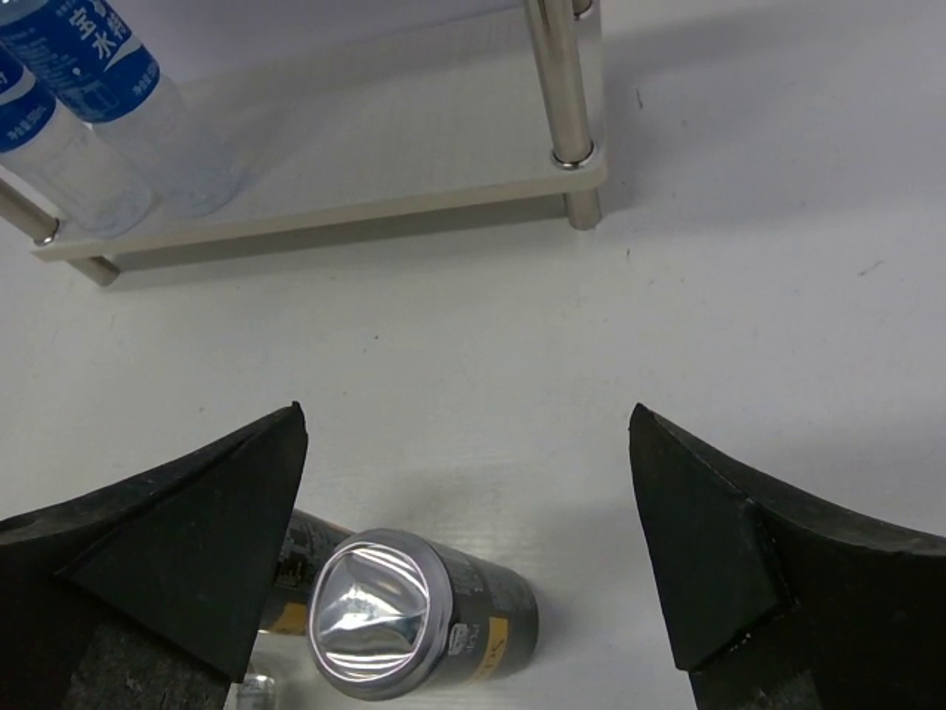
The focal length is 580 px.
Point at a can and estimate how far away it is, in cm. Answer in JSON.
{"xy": [314, 539], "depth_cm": 26.2}
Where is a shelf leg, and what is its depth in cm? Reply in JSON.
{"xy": [550, 59], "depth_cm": 31.6}
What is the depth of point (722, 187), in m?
0.419
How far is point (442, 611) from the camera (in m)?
0.192
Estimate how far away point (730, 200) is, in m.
0.411
